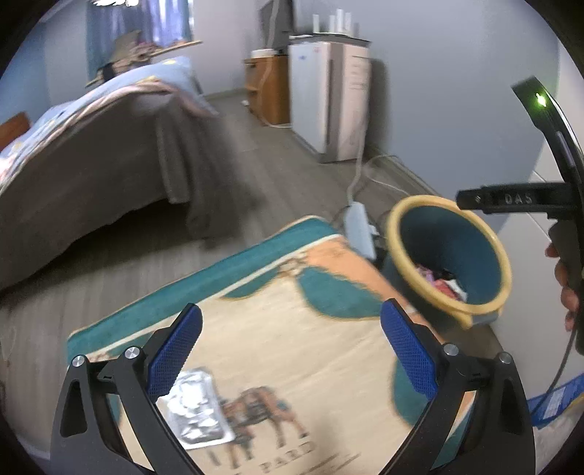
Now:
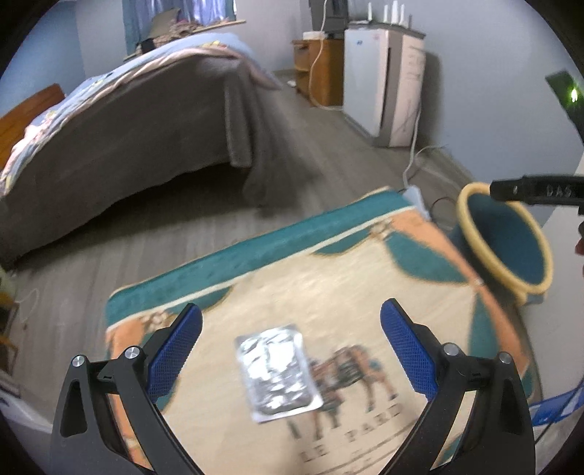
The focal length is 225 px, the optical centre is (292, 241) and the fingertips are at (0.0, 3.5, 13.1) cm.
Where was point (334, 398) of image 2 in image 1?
[245, 434]
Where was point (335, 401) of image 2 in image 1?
[246, 436]
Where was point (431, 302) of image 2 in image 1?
[348, 339]
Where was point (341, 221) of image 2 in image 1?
[250, 261]
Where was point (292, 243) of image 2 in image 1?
[203, 289]
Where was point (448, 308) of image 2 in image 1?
[369, 344]
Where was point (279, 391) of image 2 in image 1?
[195, 425]
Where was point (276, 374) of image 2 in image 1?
[190, 410]
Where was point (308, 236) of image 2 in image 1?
[217, 281]
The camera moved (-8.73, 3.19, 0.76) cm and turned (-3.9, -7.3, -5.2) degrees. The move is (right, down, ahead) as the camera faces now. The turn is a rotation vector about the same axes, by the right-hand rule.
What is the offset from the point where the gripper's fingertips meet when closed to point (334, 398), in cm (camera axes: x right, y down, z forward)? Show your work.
Match in image 1: (245, 434)
Lens distortion: too large to triangulate
Depth ≈ 18.2 cm
Right of the camera ≈ 4.2 cm
Down from the camera ≈ 15.7 cm
Offset = (right, down, depth) - fingertips = (4.2, 15.7, 18.2) - (0.0, 3.5, 13.1) = (4.2, 12.2, 5.1) cm
Would the fingertips close on that exact spot? no
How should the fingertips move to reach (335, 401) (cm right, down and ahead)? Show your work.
Match in image 1: (246, 436)
Lens distortion: too large to triangulate
Depth ≈ 18.0 cm
Right of the camera ≈ 4.2 cm
Down from the camera ≈ 16.0 cm
Offset = (right, down, depth) - fingertips = (4.2, 16.0, 18.0) - (0.0, 3.5, 13.1) = (4.2, 12.5, 4.9) cm
Would the fingertips close on that exact spot? no
